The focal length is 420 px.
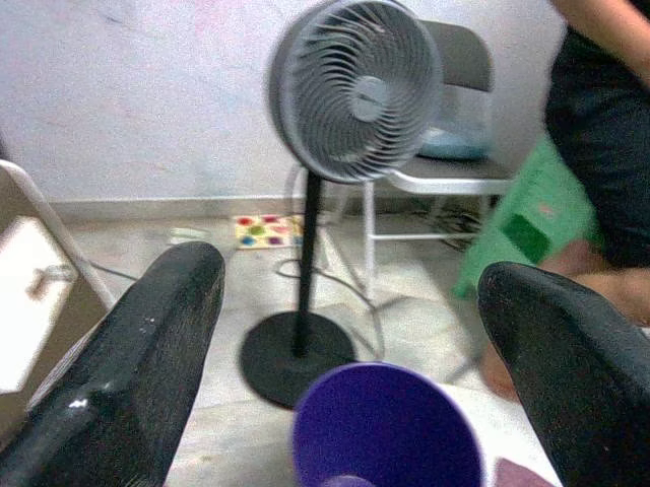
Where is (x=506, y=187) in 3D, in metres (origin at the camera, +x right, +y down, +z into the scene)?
(0.490, -0.155, 1.120)

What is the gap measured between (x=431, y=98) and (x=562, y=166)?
1.611 ft

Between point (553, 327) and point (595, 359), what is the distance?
0.011 meters

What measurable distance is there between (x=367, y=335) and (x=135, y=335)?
1.072 m

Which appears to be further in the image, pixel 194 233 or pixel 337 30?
pixel 194 233

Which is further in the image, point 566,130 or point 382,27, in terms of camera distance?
point 566,130

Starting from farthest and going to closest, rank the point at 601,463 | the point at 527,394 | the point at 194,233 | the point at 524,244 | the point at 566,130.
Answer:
the point at 194,233 > the point at 524,244 > the point at 566,130 > the point at 527,394 > the point at 601,463

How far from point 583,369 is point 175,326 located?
2.64 inches

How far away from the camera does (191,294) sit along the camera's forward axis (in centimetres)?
7.7

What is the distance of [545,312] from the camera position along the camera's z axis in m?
0.076

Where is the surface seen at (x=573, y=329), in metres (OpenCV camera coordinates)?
(0.041, 0.014, 0.069)

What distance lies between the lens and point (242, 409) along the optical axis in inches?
34.85

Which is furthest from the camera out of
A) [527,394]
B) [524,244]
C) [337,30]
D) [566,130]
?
[524,244]

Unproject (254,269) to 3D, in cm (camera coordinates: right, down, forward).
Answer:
(-21.9, 7.7, 125.0)

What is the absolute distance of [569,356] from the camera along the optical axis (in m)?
0.069

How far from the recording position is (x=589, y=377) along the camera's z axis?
2.54 inches

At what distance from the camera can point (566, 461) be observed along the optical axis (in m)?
0.072

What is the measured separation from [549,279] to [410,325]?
3.628 feet

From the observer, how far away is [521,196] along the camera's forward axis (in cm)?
105.6

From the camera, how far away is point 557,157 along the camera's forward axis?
95.4 centimetres

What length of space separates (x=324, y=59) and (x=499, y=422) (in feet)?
2.823

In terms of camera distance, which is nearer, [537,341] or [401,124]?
[537,341]

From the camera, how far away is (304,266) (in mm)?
853
